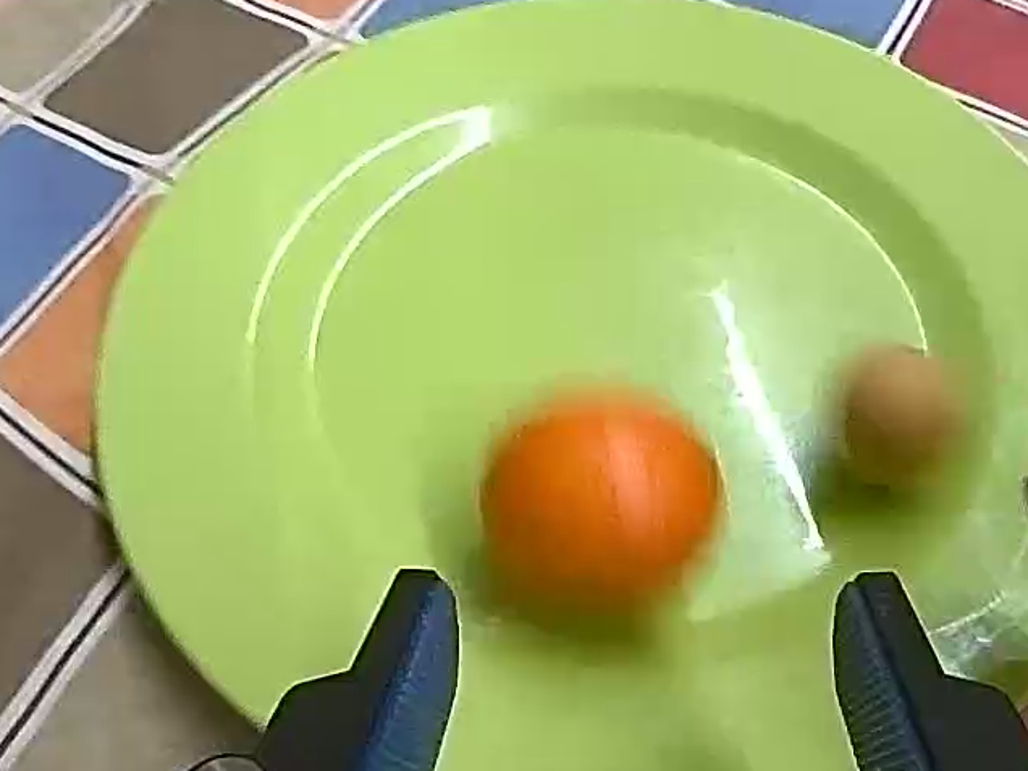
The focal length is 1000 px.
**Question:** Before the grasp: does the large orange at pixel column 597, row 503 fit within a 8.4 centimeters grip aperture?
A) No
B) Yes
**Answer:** B

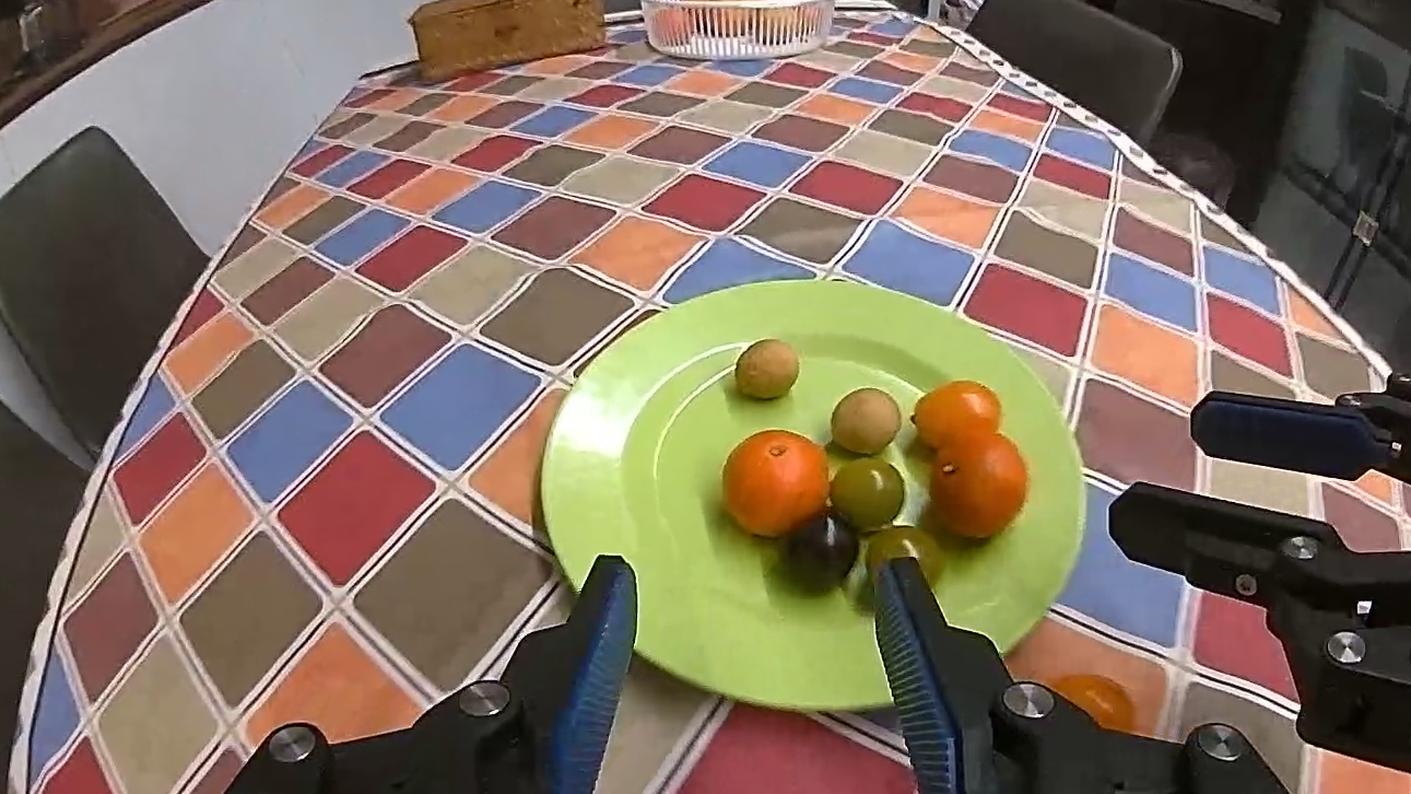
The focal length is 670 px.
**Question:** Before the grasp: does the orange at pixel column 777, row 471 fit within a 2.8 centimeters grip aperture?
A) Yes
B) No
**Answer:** B

